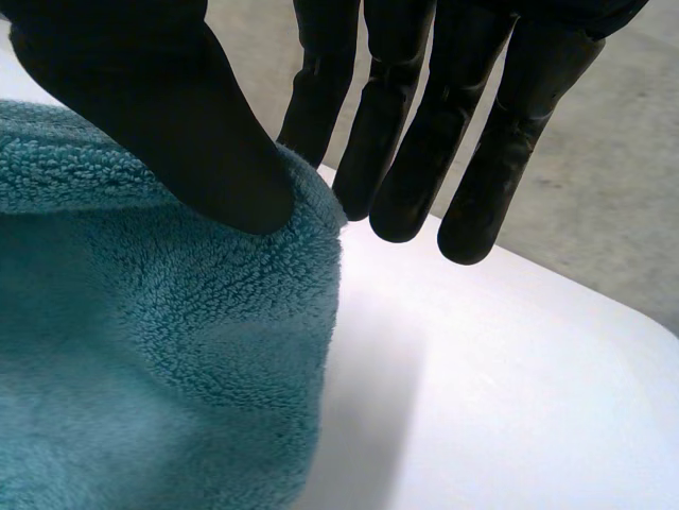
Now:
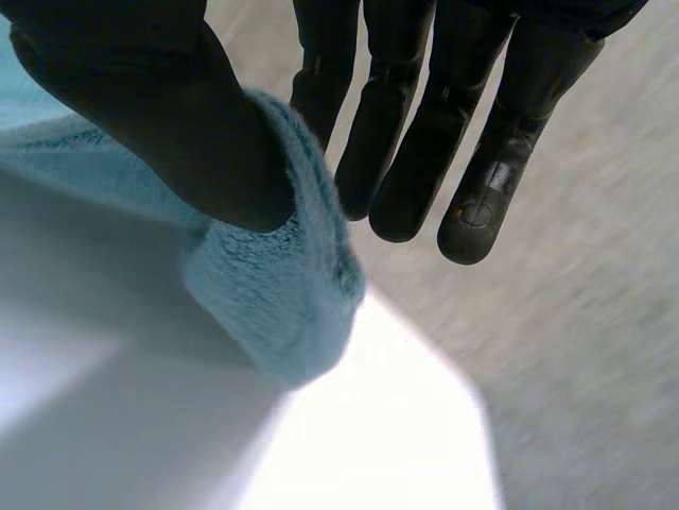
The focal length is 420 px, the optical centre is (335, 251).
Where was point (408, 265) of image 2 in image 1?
[540, 213]
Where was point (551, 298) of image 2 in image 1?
out of view
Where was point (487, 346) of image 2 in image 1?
[658, 271]
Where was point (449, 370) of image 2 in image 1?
[622, 308]
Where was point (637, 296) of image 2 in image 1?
out of view
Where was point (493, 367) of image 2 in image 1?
[673, 291]
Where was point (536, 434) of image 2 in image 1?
out of view
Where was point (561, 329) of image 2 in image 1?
out of view
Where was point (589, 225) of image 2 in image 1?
out of view
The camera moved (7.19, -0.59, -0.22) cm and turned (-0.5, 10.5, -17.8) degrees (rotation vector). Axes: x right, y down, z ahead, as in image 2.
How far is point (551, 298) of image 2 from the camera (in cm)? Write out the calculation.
Match in image 1: out of view, so can't triangulate
Depth ≈ 59.9 cm
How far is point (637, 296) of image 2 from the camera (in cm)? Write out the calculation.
Match in image 1: out of view, so can't triangulate
Depth ≈ 57.2 cm
